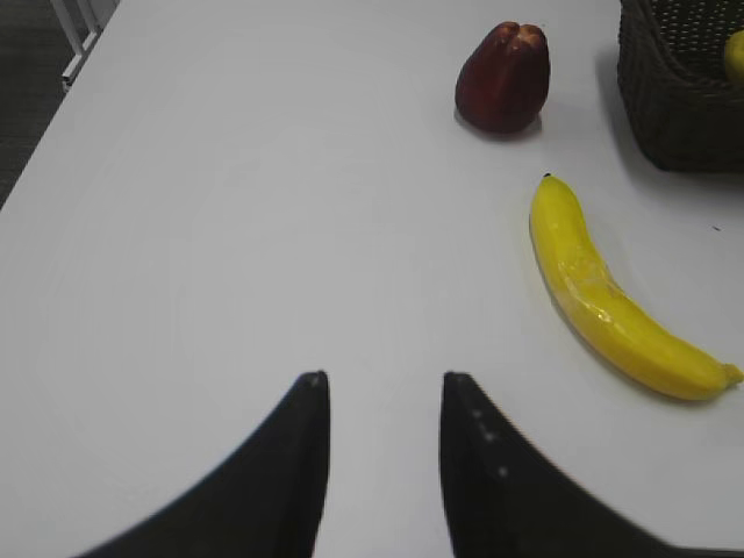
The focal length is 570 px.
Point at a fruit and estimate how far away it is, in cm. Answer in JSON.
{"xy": [655, 357], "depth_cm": 31.8}
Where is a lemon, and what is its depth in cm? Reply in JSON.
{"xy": [735, 45], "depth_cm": 46.2}
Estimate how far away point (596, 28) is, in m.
0.584
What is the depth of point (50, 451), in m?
0.318
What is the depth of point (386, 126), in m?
0.485
